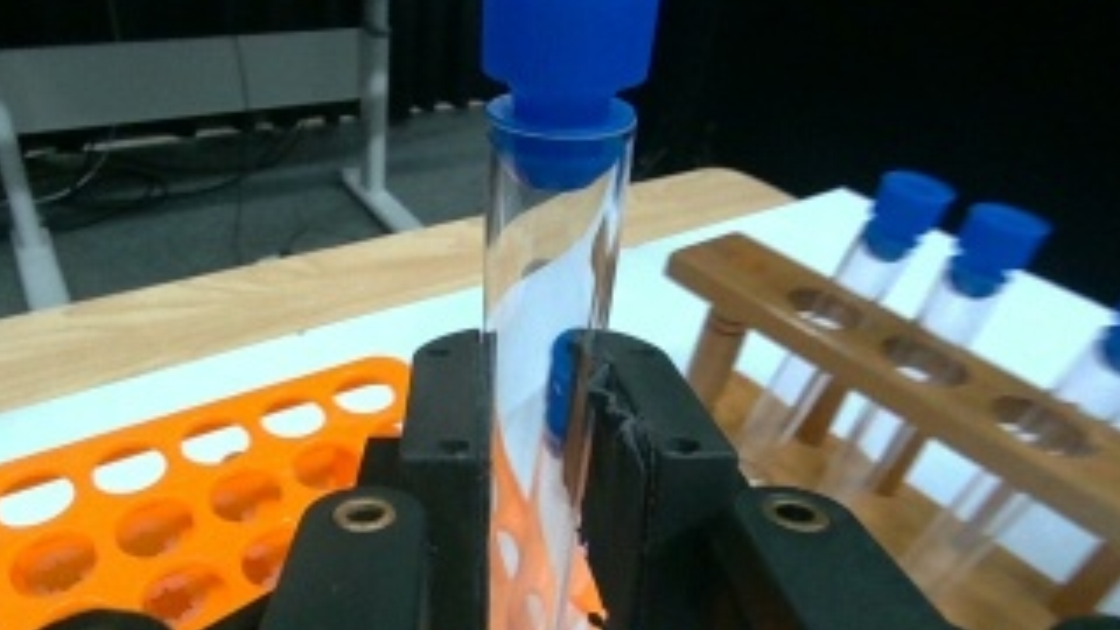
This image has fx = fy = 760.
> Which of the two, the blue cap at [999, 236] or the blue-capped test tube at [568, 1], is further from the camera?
The blue cap.
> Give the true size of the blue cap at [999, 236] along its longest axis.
Roughly 2.3 cm.
